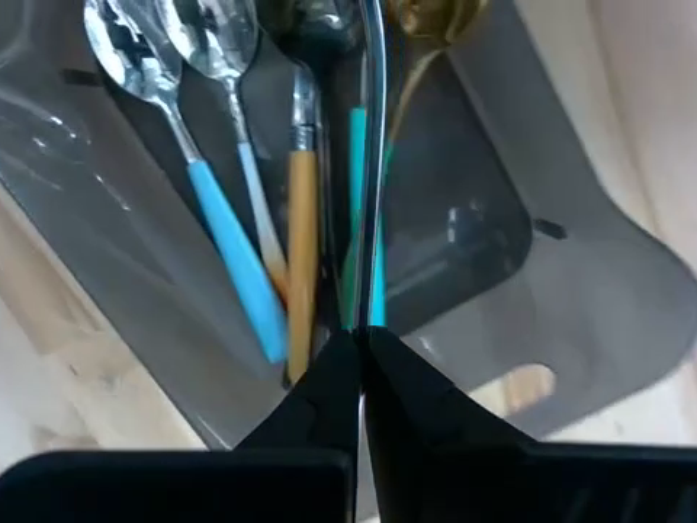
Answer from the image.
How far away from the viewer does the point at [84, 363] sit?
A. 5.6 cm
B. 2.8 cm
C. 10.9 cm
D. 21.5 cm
D.
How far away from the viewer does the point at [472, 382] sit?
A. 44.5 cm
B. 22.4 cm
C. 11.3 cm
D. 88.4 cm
B.
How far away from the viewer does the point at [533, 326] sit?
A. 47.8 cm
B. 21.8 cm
B.
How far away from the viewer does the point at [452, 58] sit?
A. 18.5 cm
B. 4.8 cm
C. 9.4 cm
A.
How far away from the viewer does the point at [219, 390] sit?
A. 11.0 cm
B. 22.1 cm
B.
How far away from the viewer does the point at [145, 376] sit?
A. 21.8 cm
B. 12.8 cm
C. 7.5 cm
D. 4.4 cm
A.
